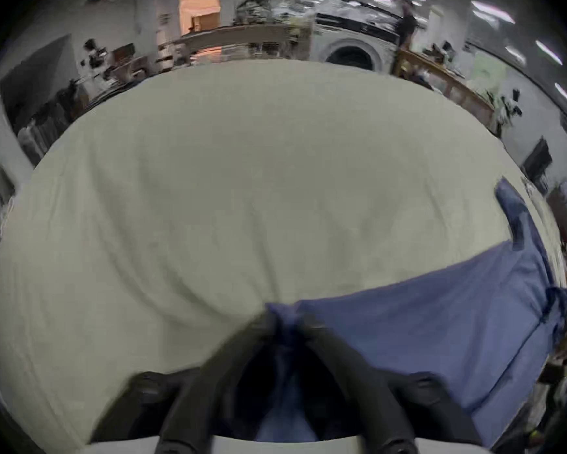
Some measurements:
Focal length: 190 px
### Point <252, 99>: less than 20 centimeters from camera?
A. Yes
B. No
B

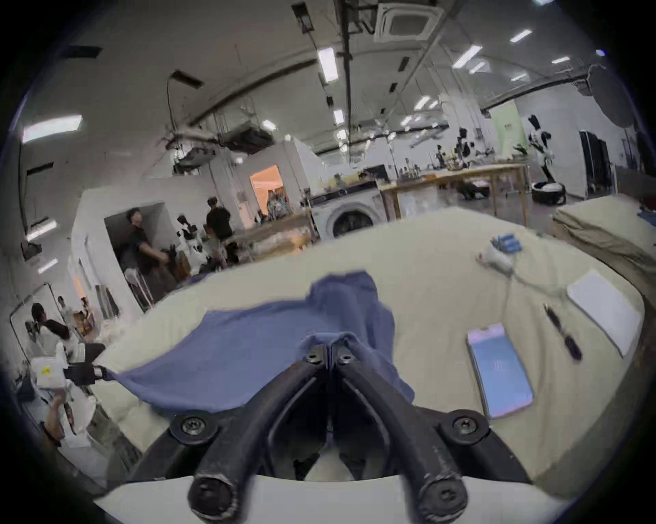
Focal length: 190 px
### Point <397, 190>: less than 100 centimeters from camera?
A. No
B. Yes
A

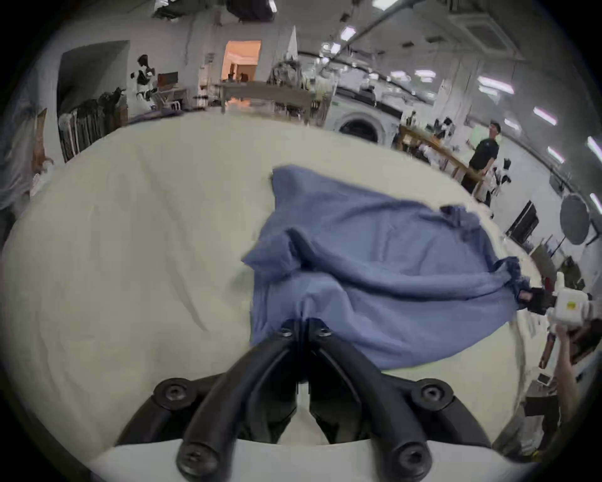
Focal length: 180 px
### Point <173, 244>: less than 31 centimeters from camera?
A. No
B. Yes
B

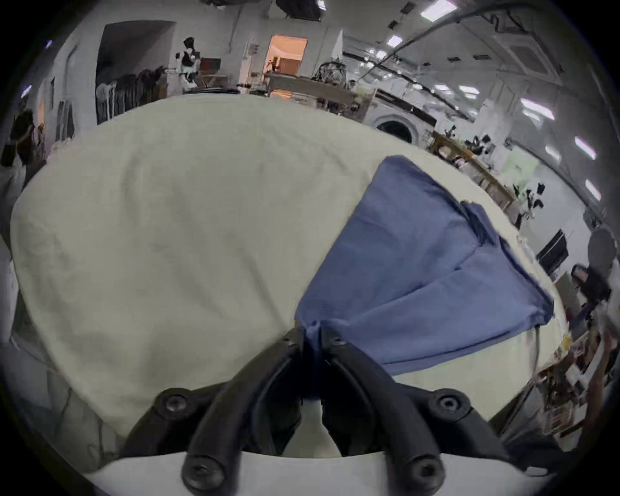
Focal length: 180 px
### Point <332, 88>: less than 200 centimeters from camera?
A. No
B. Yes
B

